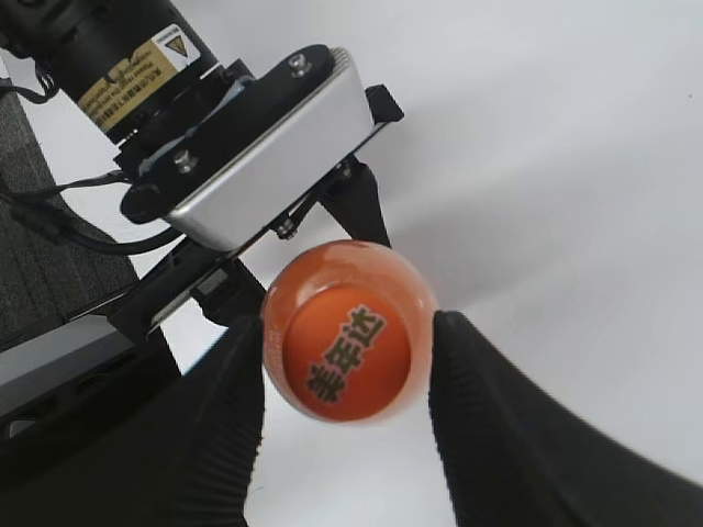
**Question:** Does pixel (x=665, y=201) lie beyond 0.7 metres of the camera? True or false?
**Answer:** False.

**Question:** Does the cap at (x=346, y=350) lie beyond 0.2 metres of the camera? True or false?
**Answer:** False.

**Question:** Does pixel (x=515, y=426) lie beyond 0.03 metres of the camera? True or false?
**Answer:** True.

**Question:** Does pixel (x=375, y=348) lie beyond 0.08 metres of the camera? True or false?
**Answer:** True.

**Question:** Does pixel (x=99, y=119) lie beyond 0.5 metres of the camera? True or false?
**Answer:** False.

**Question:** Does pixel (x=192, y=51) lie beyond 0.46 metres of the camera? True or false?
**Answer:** False.

